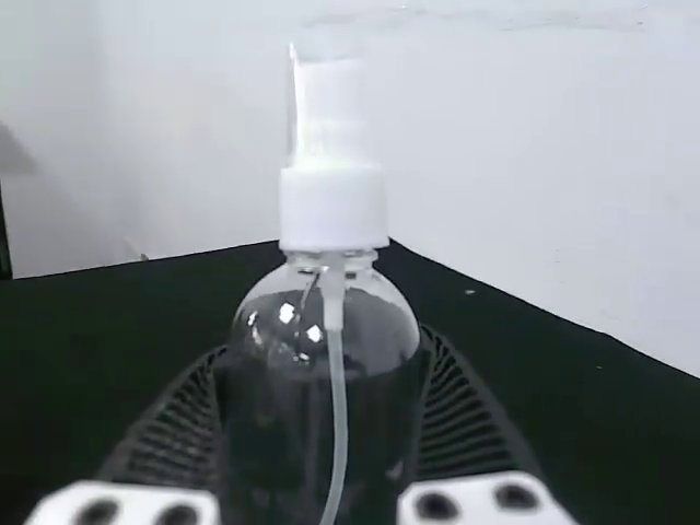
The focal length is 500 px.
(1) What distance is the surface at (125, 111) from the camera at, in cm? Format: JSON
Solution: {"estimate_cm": 101.5}
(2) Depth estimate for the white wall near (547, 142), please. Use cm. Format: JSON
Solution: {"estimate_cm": 41.0}
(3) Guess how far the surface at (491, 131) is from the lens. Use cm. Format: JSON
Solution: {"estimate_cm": 44.3}
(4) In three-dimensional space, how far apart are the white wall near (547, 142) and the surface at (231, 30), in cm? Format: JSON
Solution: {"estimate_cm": 48.9}
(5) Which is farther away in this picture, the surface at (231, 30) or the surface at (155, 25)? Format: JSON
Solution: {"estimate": "surface at (155, 25)"}
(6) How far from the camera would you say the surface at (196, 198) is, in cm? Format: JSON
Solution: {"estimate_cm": 89.1}
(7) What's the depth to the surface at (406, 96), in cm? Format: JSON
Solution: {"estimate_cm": 50.3}
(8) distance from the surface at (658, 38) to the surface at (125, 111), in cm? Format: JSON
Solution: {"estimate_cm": 95.4}
